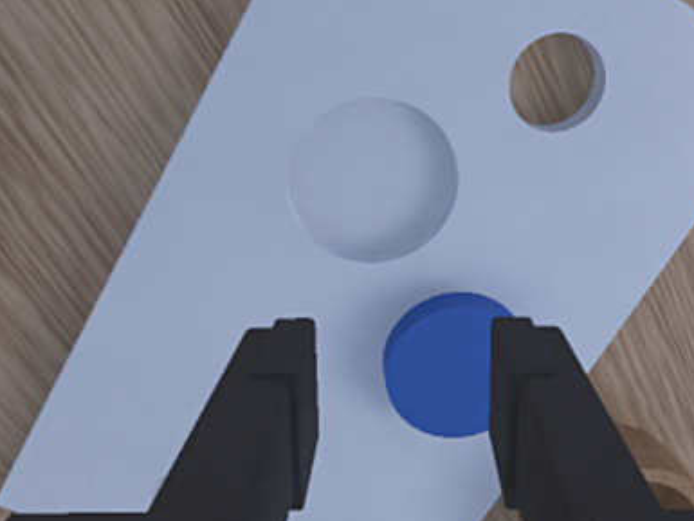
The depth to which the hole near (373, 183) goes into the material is 0.6cm.
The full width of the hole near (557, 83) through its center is 2.6cm.
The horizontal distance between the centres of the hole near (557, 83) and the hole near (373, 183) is 5.4cm.
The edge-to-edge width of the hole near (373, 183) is 4.6cm.
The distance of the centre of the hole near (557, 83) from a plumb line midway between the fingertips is 6.6cm.
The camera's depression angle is 67 deg.
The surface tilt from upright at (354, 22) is 90 deg.
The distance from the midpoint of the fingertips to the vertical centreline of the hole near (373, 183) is 2.0cm.
